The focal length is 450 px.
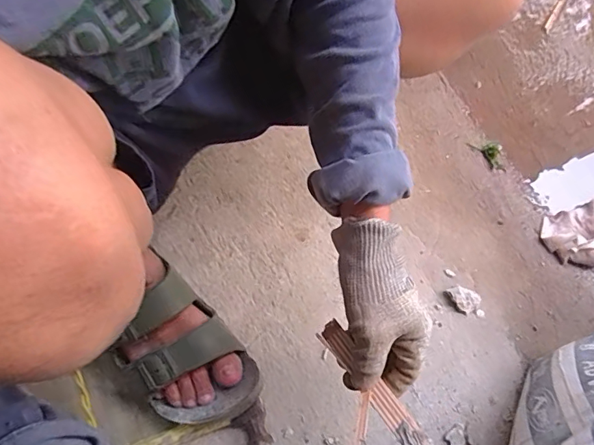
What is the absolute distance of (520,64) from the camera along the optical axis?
0.753 m

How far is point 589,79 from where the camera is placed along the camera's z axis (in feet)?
2.368

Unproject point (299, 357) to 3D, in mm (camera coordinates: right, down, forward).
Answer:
(5, 168, 550)

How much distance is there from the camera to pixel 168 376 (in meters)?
0.481

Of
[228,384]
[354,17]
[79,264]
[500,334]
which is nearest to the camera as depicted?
[79,264]

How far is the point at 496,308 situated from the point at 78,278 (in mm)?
568

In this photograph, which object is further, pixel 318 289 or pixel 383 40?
pixel 318 289

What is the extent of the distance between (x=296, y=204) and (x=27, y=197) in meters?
0.507

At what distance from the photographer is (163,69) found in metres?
0.325

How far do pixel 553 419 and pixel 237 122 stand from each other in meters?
0.428

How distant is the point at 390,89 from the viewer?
13.98 inches

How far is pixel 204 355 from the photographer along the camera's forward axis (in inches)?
19.45

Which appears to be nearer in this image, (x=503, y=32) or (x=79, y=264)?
(x=79, y=264)

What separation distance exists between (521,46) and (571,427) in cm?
62.5

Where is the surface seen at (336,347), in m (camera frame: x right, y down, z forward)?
(0.036, 0.113, 0.400)

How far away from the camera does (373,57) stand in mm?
340

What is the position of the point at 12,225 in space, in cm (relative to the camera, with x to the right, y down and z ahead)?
(-7.5, 0.2, 13.7)

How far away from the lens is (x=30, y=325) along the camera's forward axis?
0.485 feet

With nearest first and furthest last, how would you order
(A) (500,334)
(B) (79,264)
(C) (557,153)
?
(B) (79,264)
(A) (500,334)
(C) (557,153)

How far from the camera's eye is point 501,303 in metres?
0.597

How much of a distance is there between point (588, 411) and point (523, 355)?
159 millimetres

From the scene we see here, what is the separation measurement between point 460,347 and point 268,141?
0.388 m

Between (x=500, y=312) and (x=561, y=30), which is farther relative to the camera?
(x=561, y=30)
